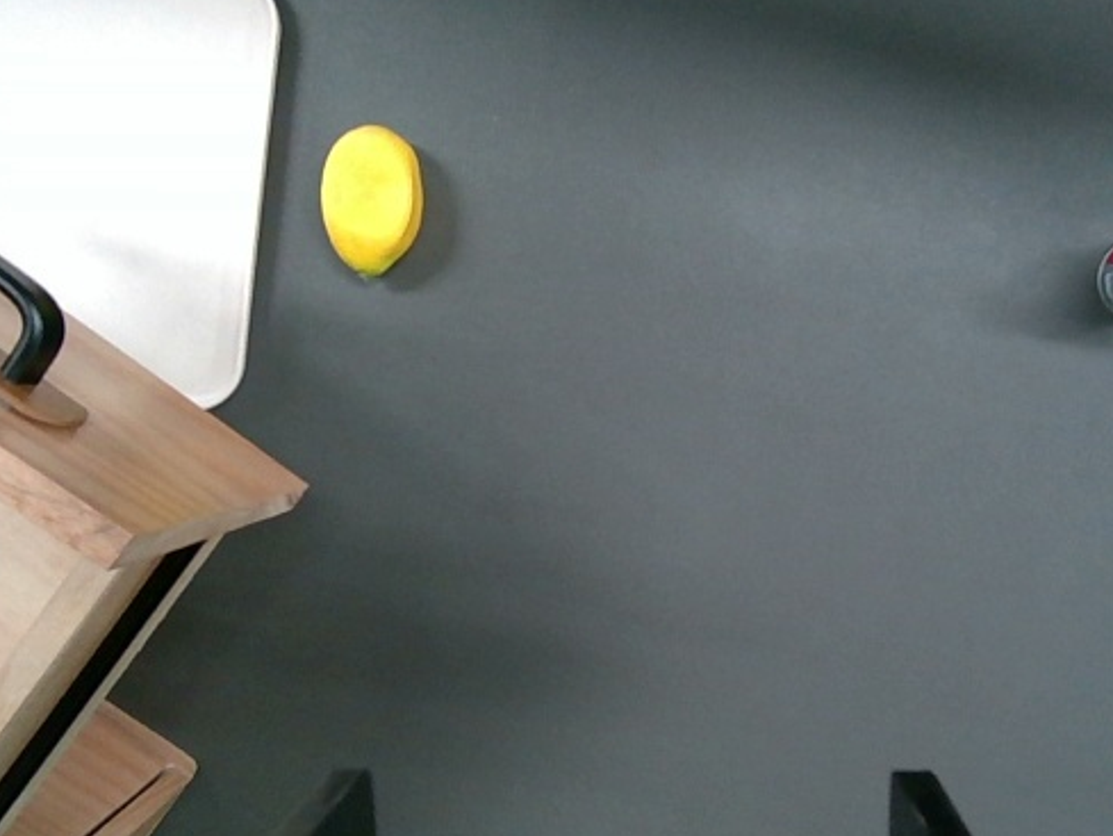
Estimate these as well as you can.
1. Is the claim 'the dimpled yellow lemon is nearer the camera than the black handle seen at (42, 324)' false?
(1) no
(2) yes
2
2. In a horizontally flipped copy of this photo, which side of the black handle would the dimpled yellow lemon be on: left or right?
(1) left
(2) right
1
3. Suppose you stand behind the camera facing the same way. Which shoulder, left or right, is the black handle closer to?
(1) right
(2) left
2
4. Left or right: which direction should I push the dimpled yellow lemon to close its gap with the photo's centre line?
(1) right
(2) left
1
5. Would the dimpled yellow lemon need a longer hook than the black handle to pull it in to the camera?
(1) no
(2) yes
2
